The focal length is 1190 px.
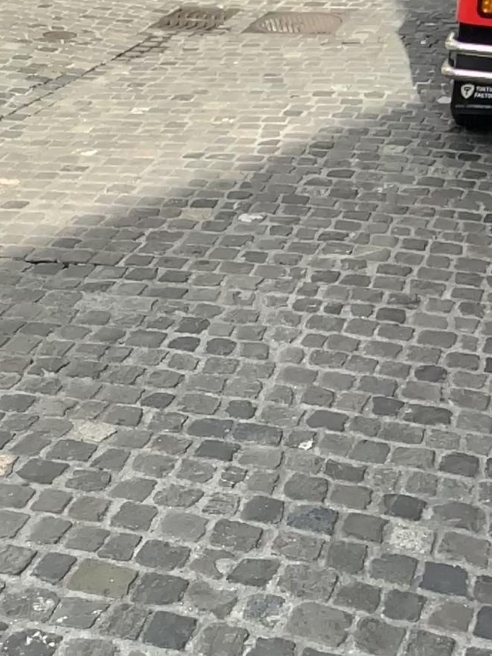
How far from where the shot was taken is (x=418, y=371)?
10.4 ft

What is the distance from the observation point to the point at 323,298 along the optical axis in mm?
3571

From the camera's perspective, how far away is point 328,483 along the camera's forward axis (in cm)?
265

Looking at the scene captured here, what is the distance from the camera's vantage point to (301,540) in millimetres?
2452

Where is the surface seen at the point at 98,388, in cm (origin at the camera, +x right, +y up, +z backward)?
(-38, -16, -307)

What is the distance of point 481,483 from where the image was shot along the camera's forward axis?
2.67 meters

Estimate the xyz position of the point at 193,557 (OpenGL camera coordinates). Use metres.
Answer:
(-0.11, -0.47, -2.40)

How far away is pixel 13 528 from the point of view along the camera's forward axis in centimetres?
250

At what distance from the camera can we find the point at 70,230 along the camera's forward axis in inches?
163

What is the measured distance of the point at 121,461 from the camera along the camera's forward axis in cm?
274

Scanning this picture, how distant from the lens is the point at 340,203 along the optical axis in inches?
170
